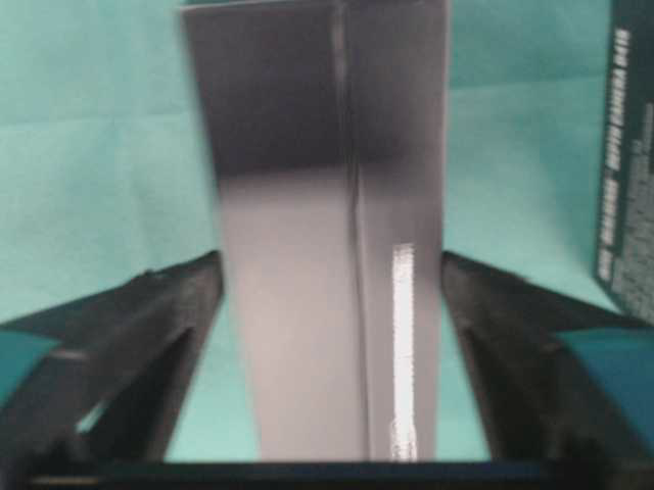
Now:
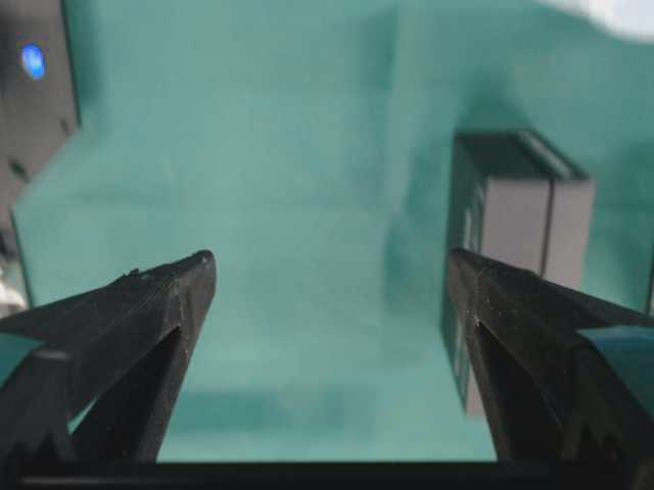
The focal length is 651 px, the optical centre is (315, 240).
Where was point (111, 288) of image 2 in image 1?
on the gripper
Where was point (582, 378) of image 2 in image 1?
on the gripper
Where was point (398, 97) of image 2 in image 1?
out of view
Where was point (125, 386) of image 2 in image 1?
on the gripper
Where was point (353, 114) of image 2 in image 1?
out of view
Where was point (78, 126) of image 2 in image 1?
out of view
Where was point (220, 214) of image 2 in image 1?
out of view
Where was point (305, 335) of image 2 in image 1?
hidden
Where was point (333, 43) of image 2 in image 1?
out of view
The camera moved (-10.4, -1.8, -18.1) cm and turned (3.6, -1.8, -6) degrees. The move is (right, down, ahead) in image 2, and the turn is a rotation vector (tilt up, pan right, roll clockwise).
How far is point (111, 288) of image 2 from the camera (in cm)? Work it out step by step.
In image 1: it moves with the camera, so can't triangulate
Depth ≈ 12.8 cm
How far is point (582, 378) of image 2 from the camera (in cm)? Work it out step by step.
In image 1: it moves with the camera, so can't triangulate
Depth ≈ 9.0 cm
